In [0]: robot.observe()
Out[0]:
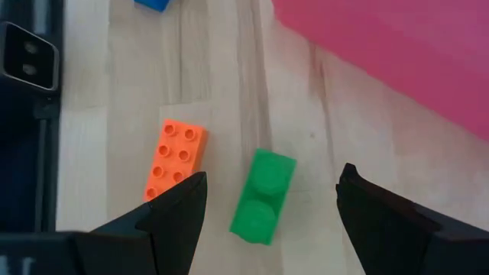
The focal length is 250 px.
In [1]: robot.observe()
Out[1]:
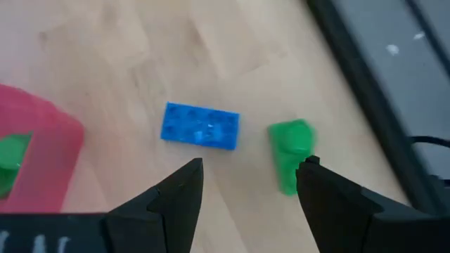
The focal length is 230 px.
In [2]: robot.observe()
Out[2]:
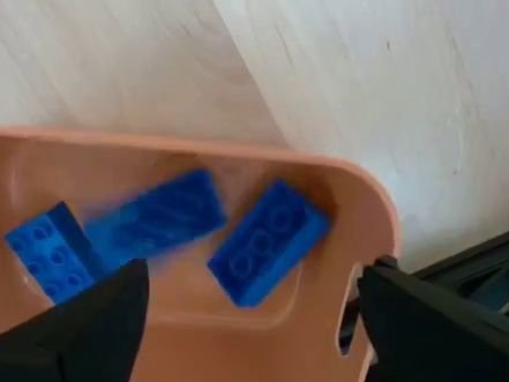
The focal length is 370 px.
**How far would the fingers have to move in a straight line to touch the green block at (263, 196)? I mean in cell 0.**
I'd put it at 0.057 m.

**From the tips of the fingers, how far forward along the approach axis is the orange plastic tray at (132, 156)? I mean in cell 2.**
0.114 m in the pointing direction.

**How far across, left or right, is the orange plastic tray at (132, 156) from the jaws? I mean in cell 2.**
0.058 m to the left, roughly.

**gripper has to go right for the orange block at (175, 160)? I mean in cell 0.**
No.

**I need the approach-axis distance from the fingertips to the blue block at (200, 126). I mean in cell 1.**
Looks like 0.082 m.

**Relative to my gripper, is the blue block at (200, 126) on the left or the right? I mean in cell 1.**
Left, judging by the image.

